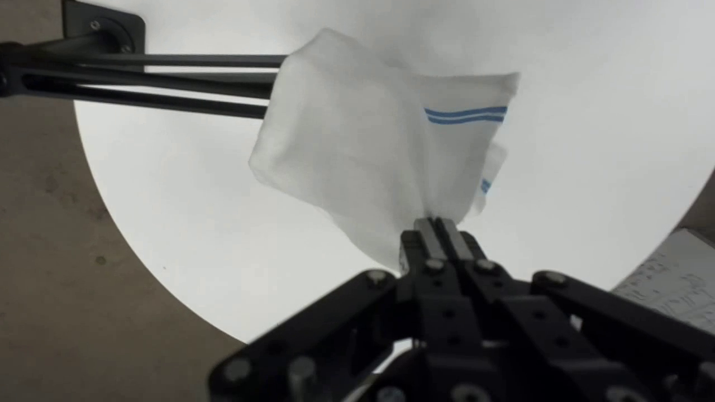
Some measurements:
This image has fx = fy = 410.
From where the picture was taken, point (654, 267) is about 1.259 m away.
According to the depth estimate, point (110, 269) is 1.478 m from the camera.
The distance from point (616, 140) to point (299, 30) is 0.462 m.
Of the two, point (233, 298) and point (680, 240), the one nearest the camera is point (233, 298).
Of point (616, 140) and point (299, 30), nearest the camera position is point (299, 30).
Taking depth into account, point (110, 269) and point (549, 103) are 1.522 m apart.
